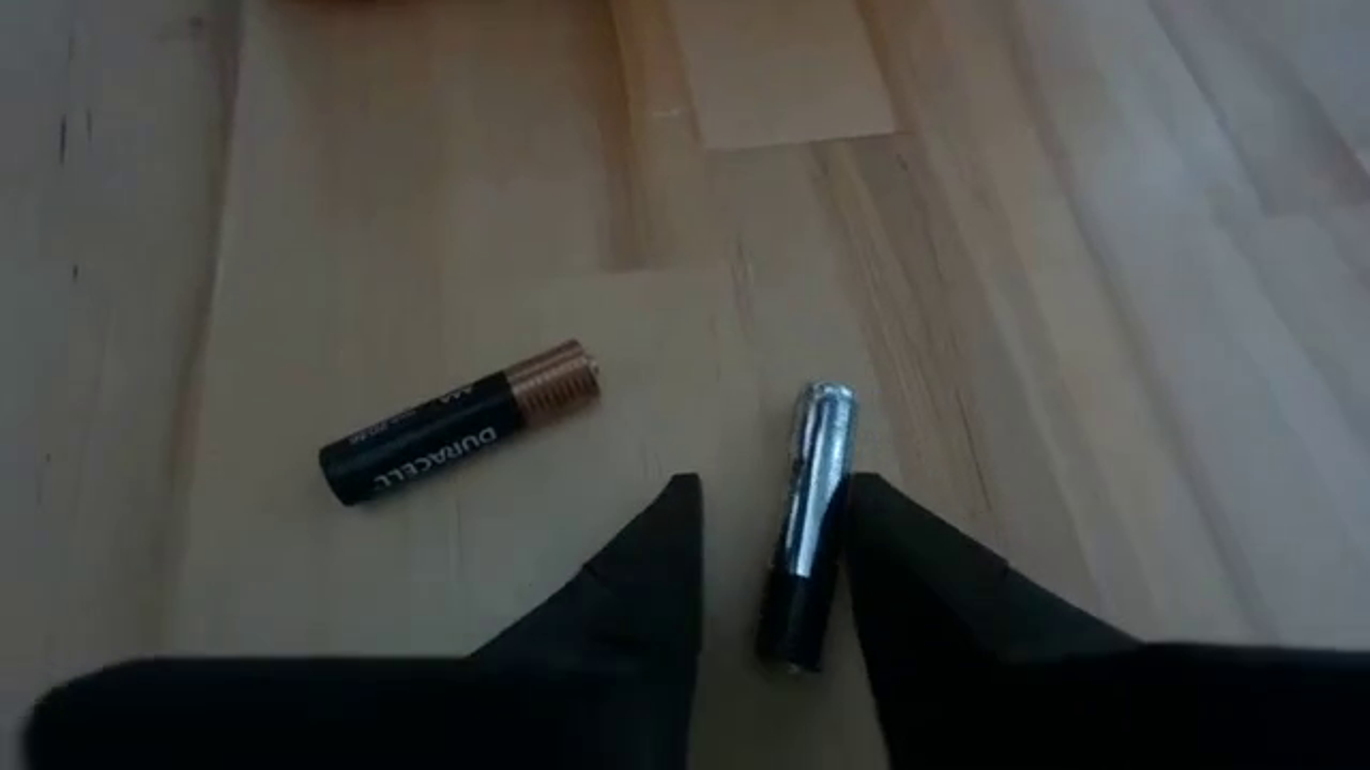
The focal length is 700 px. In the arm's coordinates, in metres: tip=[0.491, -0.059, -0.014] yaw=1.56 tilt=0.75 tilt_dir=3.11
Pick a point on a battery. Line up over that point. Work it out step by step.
Battery: at (424, 439)
Spot straight below the gripper: (756, 507)
Error right in the picture ≈ -0.049 m
Error up in the picture ≈ 0.006 m
Picture right, in the arm's axes = (cos(yaw), sin(yaw)) = (cos(1.56), sin(1.56)) = (0.011, 1.000)
Picture up, in the arm's axes = (-sin(yaw), cos(yaw)) = (-1.000, 0.011)
Move = error right × picture right + error up × picture up = -0.049 × (0.011, 1.000) + 0.006 × (-1.000, 0.011) = (-0.007, -0.049) m
Target = tip + move = (0.491, -0.059) + (-0.007, -0.049) = (0.484, -0.108) m
Distance to move = √((-0.007)² + (-0.049)²) = 0.049 m
Lined up before moving (within 0.02 m)? 0.049 ≥ 0.02, so no
